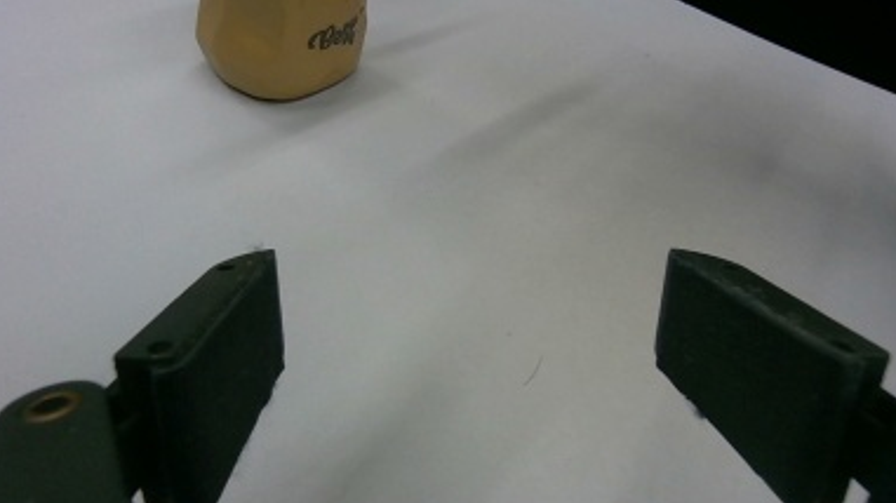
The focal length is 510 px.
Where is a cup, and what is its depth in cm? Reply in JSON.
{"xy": [283, 22], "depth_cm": 22.5}
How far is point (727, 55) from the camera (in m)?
0.420
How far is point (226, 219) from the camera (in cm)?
19.7
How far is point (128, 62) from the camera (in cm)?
25.5
